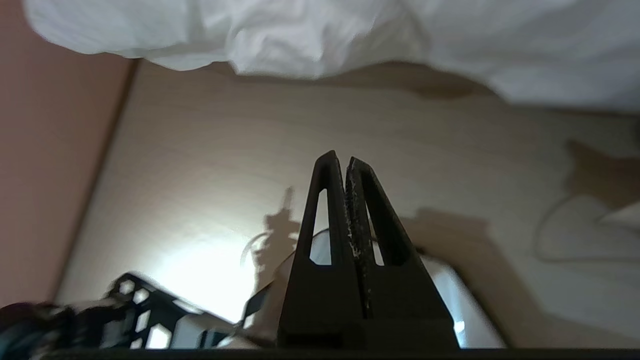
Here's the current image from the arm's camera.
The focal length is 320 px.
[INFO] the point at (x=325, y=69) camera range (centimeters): 33.5
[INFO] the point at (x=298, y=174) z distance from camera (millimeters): 977
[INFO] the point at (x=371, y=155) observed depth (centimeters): 84.3
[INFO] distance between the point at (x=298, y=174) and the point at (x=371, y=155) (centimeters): 24.5
